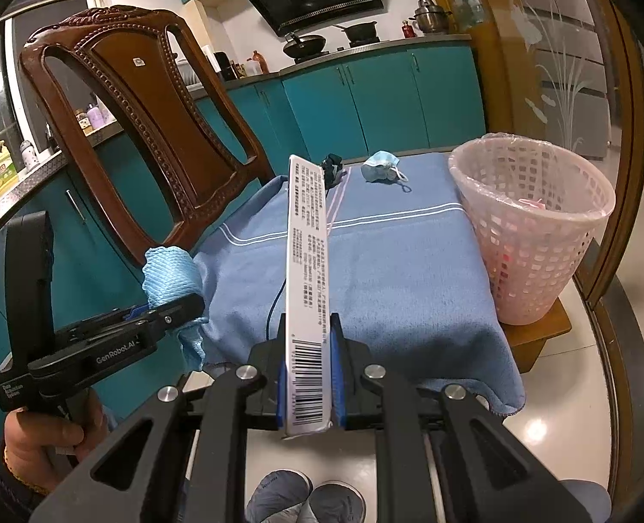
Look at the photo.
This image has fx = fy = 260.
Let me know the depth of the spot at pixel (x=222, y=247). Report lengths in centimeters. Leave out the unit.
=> 44.6
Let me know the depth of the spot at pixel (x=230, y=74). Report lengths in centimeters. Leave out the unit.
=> 124.1
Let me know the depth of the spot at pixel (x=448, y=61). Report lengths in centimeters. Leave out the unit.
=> 110.6
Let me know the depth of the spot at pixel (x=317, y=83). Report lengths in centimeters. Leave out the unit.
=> 142.0
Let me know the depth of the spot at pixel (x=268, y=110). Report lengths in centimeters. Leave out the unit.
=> 132.4
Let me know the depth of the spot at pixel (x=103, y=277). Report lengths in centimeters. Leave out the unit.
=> 51.1
